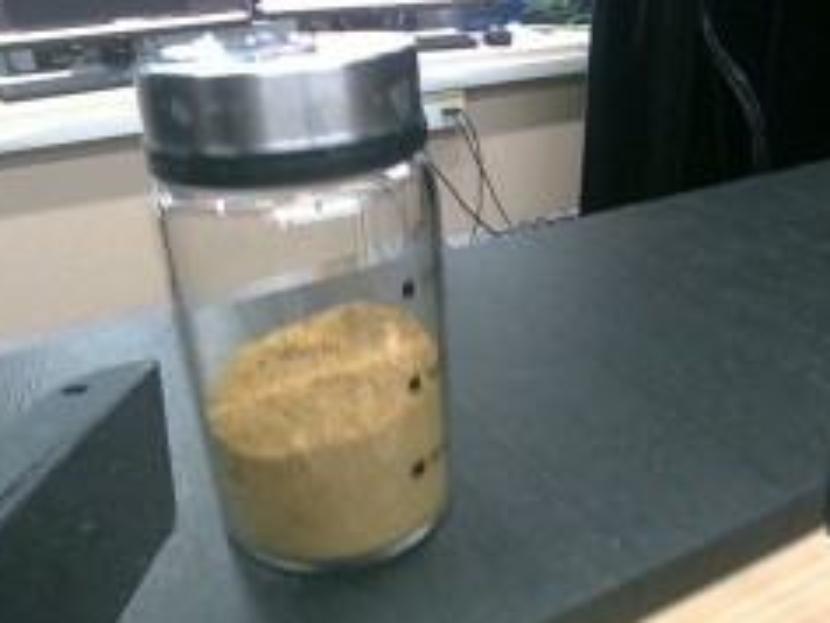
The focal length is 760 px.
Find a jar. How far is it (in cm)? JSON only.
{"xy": [285, 131], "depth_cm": 13.6}
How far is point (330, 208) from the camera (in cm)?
14.3
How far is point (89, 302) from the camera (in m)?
1.630
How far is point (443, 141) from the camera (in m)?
1.674
